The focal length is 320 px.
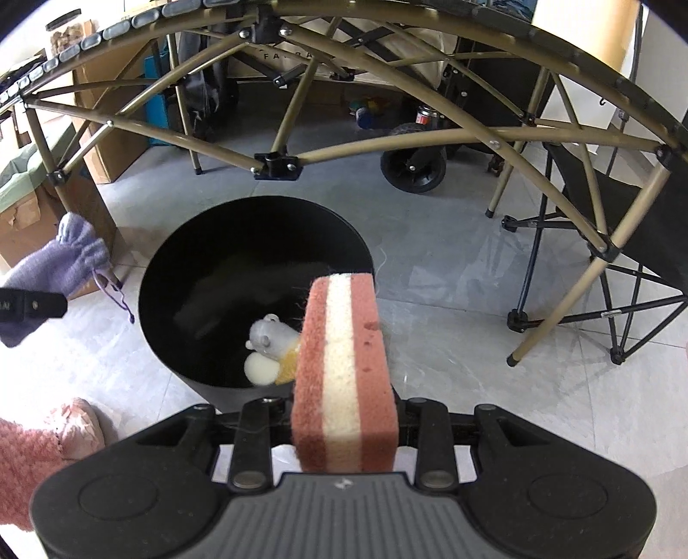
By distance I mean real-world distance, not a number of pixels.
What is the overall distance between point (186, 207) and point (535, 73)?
950mm

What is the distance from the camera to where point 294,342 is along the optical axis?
45.9 centimetres

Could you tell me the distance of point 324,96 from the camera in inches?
42.12

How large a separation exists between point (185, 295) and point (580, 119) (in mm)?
1581

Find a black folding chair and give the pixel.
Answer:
(624, 207)

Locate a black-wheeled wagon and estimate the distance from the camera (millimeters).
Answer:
(413, 168), 709 millimeters

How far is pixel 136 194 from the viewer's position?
74.5 centimetres

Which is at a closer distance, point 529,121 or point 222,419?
point 222,419

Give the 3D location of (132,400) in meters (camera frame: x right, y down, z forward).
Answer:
(-0.369, 0.157, 0.448)

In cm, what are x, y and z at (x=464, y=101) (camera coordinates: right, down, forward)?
(26.2, -45.9, 56.0)

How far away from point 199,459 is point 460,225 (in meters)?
0.773

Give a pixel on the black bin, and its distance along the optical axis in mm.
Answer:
(258, 297), 450 mm

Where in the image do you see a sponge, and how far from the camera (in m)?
[344,366], 0.100 m

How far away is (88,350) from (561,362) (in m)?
0.959

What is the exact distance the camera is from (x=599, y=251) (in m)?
0.288

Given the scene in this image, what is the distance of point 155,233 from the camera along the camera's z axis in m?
0.660

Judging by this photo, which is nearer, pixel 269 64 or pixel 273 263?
pixel 273 263

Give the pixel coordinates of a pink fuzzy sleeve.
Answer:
[26, 465]

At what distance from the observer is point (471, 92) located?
1.794 ft

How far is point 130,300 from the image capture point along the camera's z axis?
1.821 feet

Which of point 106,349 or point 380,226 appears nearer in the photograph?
point 106,349

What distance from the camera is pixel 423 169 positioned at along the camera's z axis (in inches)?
28.61
